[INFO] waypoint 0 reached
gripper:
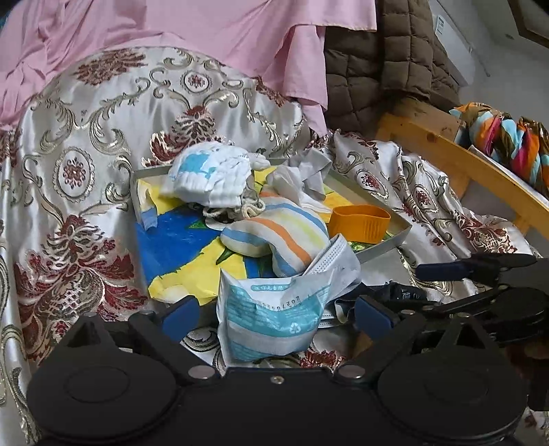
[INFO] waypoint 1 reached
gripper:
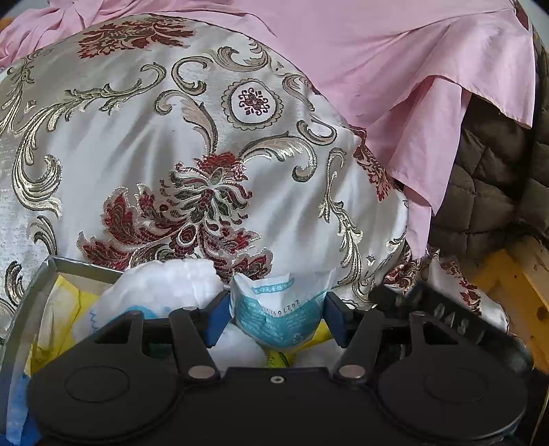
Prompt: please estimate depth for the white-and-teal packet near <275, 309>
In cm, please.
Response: roughly 13.7 centimetres

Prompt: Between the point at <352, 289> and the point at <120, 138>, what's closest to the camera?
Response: the point at <120, 138>

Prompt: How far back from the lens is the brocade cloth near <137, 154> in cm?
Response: roughly 17.6 centimetres

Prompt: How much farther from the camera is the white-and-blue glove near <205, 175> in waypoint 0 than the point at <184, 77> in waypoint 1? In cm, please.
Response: 7.9 centimetres

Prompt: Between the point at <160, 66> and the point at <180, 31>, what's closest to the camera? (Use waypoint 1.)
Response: the point at <160, 66>

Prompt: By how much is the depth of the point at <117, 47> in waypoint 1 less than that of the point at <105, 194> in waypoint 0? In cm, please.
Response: 10.8 centimetres

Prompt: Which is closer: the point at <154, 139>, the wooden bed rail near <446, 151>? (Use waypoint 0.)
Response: the point at <154, 139>

